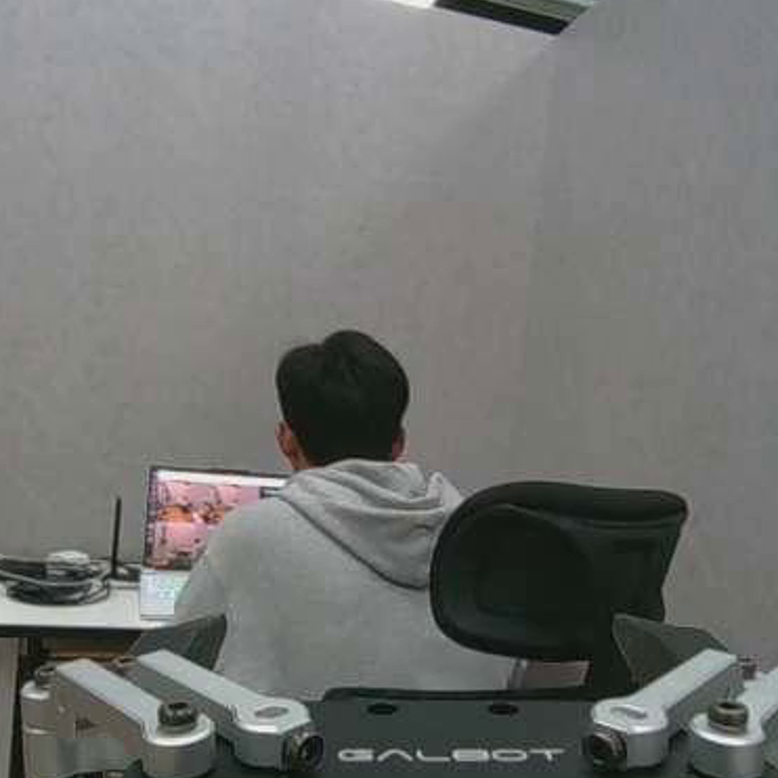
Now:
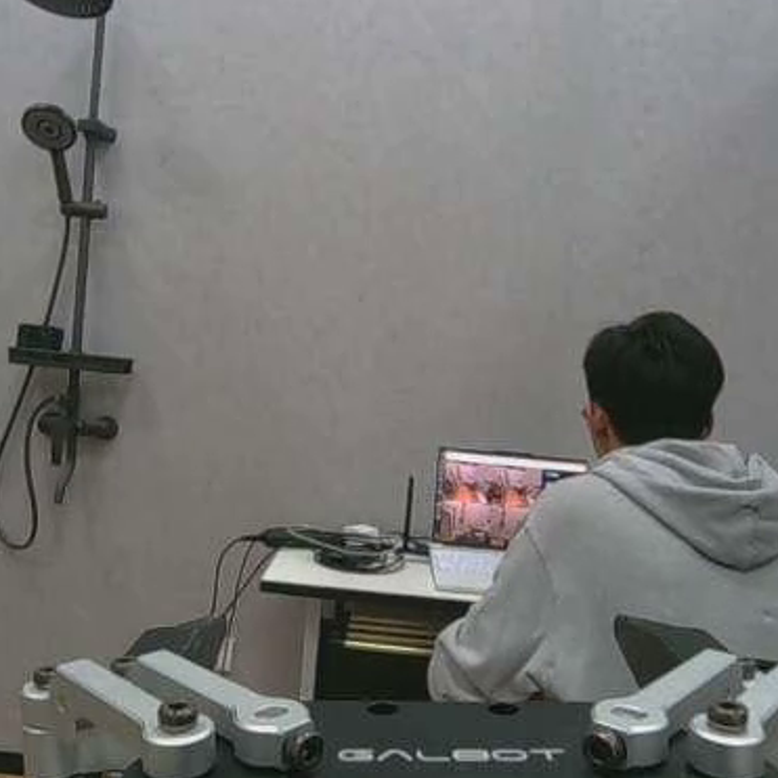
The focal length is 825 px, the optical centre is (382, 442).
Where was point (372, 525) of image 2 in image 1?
[81, 550]
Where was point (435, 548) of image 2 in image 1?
[146, 573]
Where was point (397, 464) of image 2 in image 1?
[106, 485]
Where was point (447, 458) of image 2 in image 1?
[159, 477]
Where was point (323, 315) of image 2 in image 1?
[23, 324]
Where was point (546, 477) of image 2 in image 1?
[263, 494]
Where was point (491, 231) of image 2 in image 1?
[207, 242]
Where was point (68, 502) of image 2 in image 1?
out of view
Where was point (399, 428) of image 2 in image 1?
[111, 447]
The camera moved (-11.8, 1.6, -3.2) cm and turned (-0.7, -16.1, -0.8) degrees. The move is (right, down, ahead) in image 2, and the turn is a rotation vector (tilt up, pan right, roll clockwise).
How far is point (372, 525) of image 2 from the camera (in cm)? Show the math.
Match in image 1: (81, 550)
Lens distortion: small
Without the rotation = (81, 550) rotated by (0.7, 16.1, 0.8) degrees = (324, 531)
Shift in x = 324 − 372 = -48 px
Pixels from centre = 324 − 382 = -58 px
Depth = (focal length × move right − pixels from centre × move ahead) / shift = (825 × (-11.8) − (-58) × (-3.2)) / (-48) = (-9735 − 185.6) / (-48) = -9920.6 / (-48) = 206.7 cm
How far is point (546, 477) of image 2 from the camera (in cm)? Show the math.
Match in image 1: (263, 494)
Lens distortion: small
Without the rotation = (263, 494) rotated by (0.7, 16.1, 0.8) degrees = (496, 484)
Shift in x = 496 − 546 = -50 px
Pixels from centre = 496 − 382 = 114 px
Depth = (focal length × move right − pixels from centre × move ahead) / shift = (825 × (-11.8) − 114 × (-3.2)) / (-50) = (-9735 − (-364.8)) / (-50) = -9370.2 / (-50) = 187.4 cm
